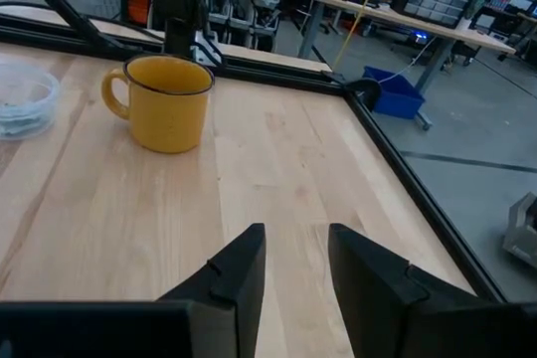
gap between jaw tips and the yellow mug at x=175, y=125? I need it in mm. -> 329
